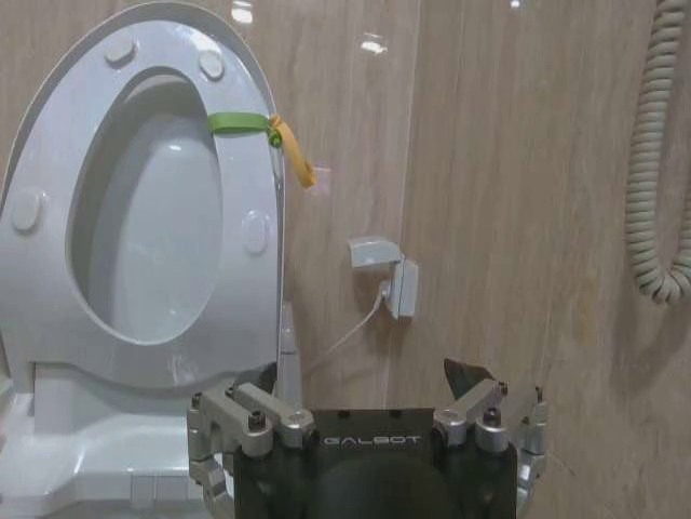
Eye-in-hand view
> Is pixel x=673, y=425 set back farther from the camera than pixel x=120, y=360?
nope
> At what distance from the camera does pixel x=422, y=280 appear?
0.78 m
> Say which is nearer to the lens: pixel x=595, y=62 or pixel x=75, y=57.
pixel x=595, y=62
